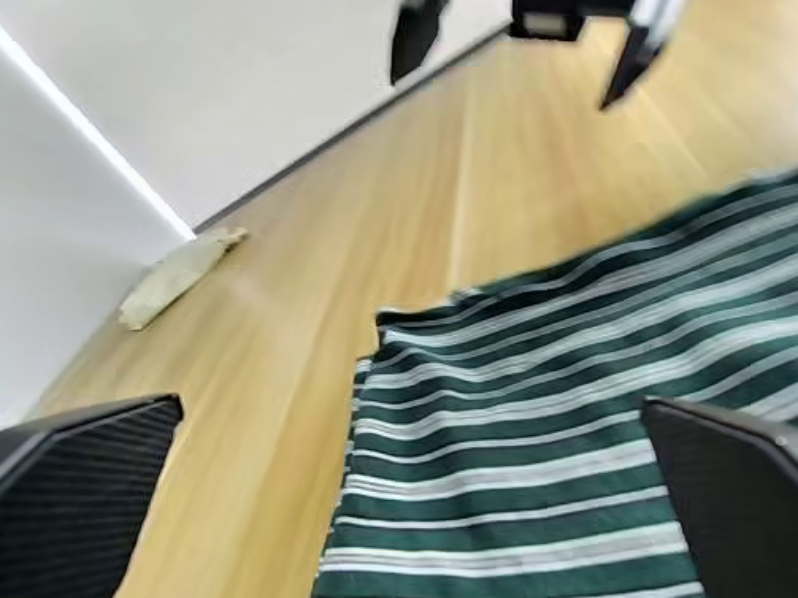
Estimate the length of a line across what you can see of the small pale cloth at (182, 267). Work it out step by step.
True size ≈ 20.7 cm
Endpoints: (120, 321), (227, 230)
Size in pixels = √((227 - 120)² + (321 - 230)²) = 140 px
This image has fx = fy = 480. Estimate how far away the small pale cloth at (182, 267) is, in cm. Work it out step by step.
Depth = focal length · true size / size in pixels = 480 · 20.7 / 140 = 71.0 cm
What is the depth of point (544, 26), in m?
0.240
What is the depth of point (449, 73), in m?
0.727
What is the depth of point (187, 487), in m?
0.354
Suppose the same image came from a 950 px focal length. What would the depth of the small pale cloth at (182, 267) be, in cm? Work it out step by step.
Depth = focal length · true size / size in pixels = 950 · 20.7 / 140 = 140.5 cm
